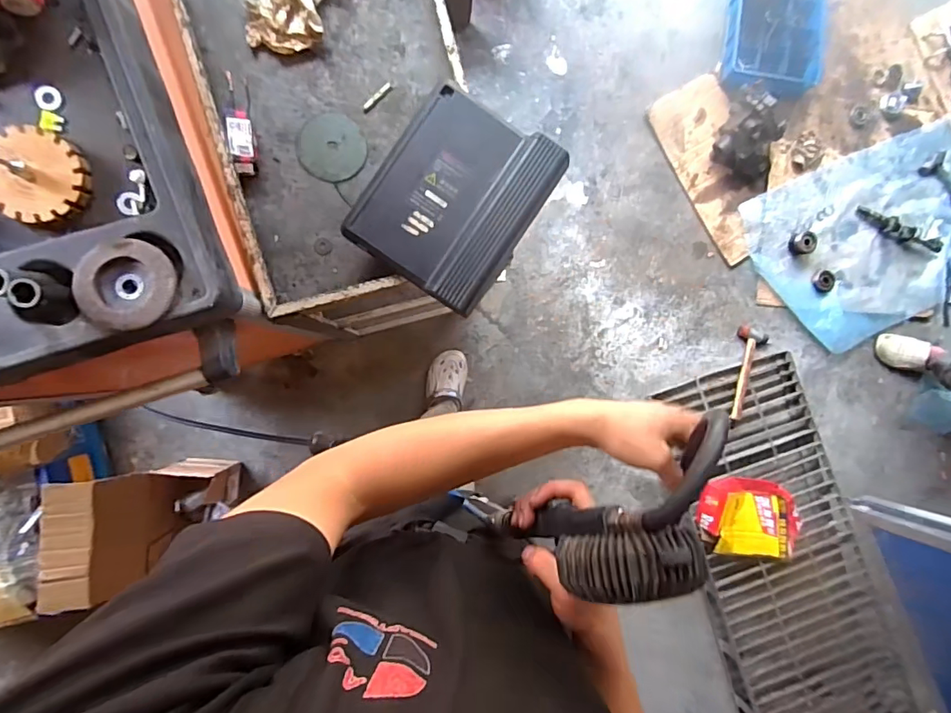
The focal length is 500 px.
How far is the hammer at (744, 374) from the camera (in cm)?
143.1
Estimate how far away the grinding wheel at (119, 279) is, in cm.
49.9
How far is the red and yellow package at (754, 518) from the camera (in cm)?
138.2
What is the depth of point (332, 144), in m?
0.710
